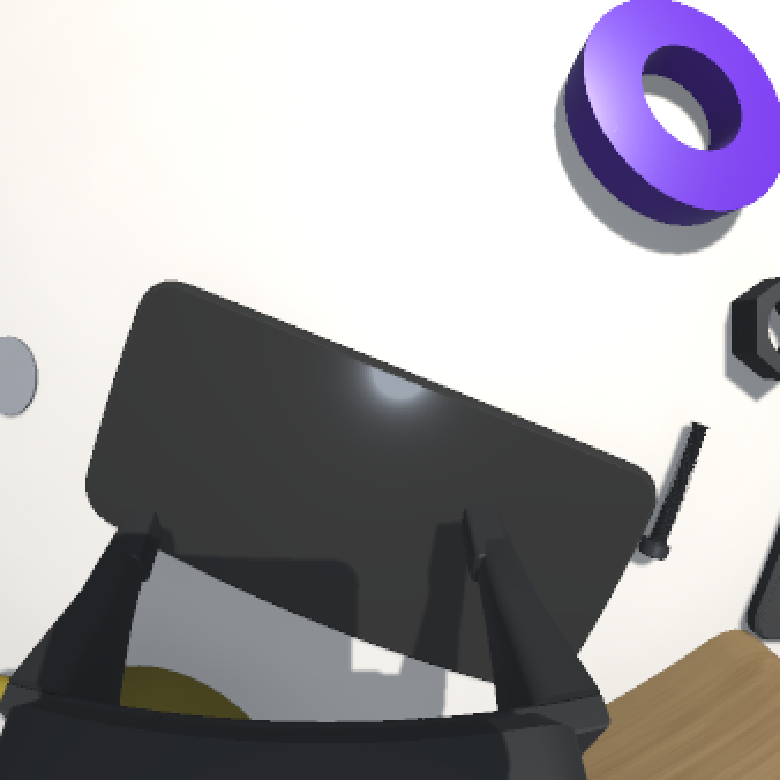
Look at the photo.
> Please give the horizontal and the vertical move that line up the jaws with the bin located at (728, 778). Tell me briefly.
About 10.0 cm right and 4.1 cm down.
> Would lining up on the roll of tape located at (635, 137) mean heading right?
yes
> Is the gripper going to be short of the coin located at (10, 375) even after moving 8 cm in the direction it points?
no
